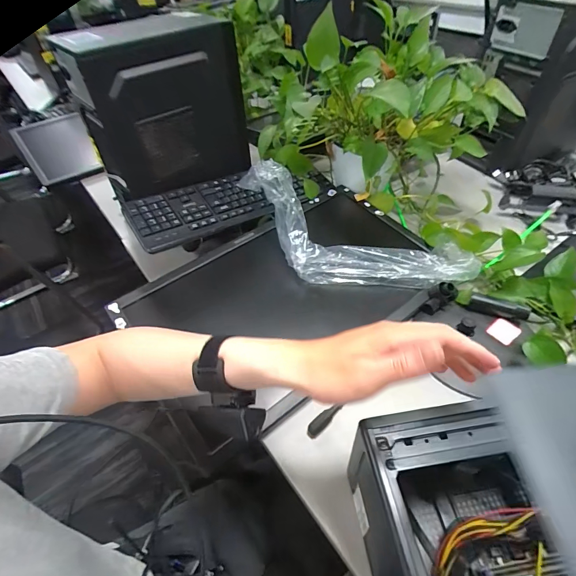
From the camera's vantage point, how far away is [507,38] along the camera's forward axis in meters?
0.765

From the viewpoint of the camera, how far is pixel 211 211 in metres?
0.700

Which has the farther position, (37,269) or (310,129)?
(37,269)

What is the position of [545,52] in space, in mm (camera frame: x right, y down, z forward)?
(541, -495, 746)

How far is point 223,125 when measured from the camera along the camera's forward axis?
2.594ft

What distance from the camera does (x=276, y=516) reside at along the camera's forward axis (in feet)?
1.964

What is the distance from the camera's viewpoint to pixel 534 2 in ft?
2.297

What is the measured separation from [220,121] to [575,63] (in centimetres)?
75.2

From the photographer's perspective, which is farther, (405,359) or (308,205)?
(308,205)

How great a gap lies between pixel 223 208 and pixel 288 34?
839 mm

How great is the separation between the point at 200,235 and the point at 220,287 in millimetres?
108

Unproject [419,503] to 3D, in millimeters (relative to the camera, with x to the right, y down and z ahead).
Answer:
(158, 259, 426)

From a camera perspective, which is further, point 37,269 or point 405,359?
point 37,269

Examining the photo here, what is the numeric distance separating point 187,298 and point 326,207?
36.1cm

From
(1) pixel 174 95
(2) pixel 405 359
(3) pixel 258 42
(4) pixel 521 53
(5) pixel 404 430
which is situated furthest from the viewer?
(3) pixel 258 42

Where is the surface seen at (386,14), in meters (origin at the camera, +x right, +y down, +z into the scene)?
(0.193, -0.537, 0.696)

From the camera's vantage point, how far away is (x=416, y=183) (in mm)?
898

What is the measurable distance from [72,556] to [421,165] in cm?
99.3

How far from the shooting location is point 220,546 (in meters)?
0.572

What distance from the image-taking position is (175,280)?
0.624 metres

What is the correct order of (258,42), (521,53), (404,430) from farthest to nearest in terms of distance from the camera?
(258,42)
(521,53)
(404,430)

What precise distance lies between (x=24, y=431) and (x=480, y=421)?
0.401 metres

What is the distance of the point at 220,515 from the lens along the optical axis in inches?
23.18
